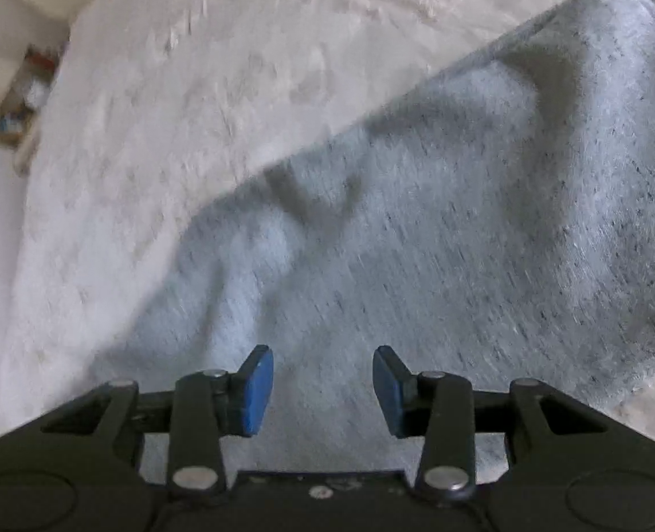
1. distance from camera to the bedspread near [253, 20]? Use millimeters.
About 400 millimeters.
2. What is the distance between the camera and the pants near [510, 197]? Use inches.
About 7.7 inches.
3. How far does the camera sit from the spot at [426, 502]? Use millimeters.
About 54 millimeters.
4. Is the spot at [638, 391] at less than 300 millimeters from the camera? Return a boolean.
True
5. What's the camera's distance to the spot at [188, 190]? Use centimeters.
About 36.0 centimeters.
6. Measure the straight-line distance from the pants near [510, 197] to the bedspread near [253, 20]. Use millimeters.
About 351 millimeters.
